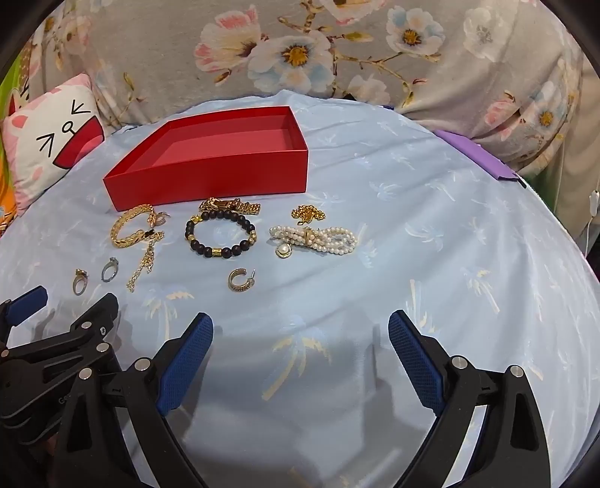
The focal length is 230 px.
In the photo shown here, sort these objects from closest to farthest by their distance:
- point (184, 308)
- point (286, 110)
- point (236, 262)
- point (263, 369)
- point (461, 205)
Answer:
point (263, 369), point (184, 308), point (236, 262), point (461, 205), point (286, 110)

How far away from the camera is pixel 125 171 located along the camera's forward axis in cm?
23.1

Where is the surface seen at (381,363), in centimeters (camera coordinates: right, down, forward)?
(4.8, 6.7, 12.3)

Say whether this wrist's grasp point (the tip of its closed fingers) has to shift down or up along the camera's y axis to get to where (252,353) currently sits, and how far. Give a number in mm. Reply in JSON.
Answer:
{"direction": "down", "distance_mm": 23}

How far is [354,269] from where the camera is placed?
0.174 m

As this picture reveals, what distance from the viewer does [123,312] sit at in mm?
134

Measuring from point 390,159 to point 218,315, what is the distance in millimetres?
335

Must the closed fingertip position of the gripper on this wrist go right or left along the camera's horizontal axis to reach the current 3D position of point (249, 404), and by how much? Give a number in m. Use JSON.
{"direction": "left", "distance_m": 0.029}

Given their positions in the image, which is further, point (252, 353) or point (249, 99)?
point (249, 99)

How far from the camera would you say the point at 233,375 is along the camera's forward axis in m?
0.116

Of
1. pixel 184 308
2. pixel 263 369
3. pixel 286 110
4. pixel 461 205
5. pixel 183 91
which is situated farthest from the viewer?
pixel 183 91

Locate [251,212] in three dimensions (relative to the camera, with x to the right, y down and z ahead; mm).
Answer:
(-47, -38, 216)

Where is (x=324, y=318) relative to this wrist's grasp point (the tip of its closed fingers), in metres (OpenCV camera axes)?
(0.014, 0.006, 0.016)

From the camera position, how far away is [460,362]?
64 mm

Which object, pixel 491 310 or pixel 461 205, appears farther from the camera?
pixel 461 205

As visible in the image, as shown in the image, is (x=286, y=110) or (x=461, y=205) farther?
(x=286, y=110)

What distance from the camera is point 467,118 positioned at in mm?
480

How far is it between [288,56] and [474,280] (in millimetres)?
610

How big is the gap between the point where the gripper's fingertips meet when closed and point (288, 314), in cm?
2.0

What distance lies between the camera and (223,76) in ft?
1.506

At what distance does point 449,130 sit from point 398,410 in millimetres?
729

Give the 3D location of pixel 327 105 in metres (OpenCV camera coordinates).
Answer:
(0.062, -0.343, 0.464)

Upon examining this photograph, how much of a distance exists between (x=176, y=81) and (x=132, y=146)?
0.240 meters

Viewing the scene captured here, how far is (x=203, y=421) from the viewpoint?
0.094 meters

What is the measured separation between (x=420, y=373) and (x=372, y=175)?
0.873 ft

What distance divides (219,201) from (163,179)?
6.9cm

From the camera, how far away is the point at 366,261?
7.06 inches
